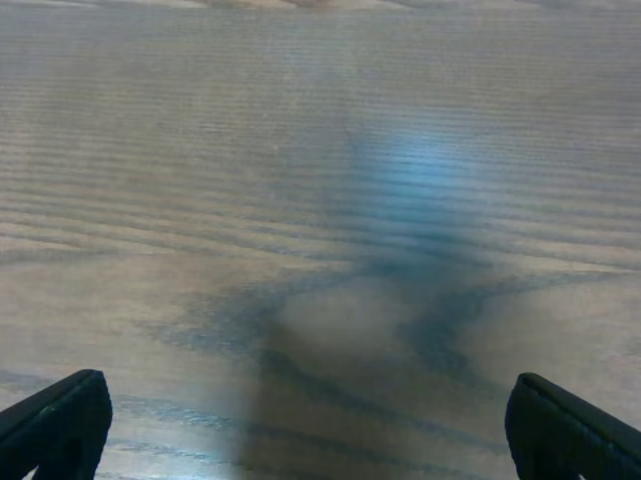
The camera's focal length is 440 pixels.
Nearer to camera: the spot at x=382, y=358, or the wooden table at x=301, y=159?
Looks like the spot at x=382, y=358.
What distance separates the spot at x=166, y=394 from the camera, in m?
Approximately 0.187 m.
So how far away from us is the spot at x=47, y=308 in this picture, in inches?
Its depth is about 8.0 in.
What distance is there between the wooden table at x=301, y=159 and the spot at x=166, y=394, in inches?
~5.3 in
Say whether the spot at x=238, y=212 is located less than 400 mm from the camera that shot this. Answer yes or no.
yes
